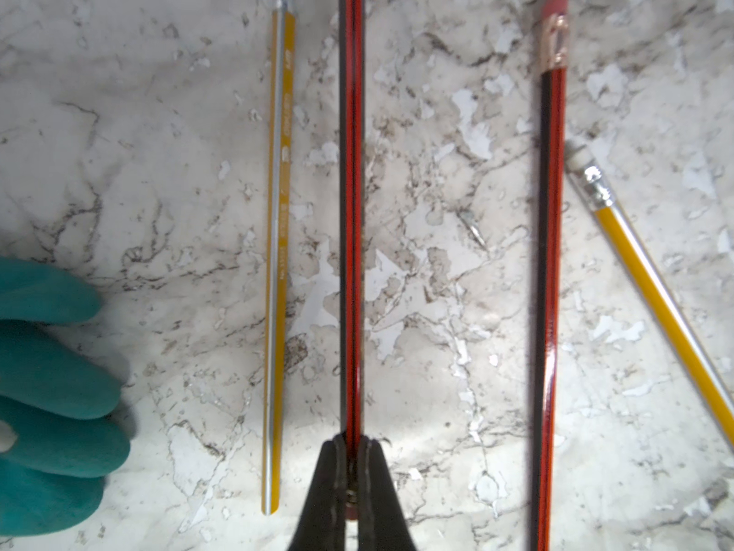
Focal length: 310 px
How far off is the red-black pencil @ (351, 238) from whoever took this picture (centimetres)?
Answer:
Roughly 10.4 cm
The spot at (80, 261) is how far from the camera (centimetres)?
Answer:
Roughly 11.1 cm
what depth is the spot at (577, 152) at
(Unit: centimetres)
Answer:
Roughly 10.6 cm
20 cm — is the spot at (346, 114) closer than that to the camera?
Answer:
Yes
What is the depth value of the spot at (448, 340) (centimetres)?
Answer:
Roughly 11.5 cm
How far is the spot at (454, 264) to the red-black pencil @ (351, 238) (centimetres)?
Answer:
Roughly 3.8 cm
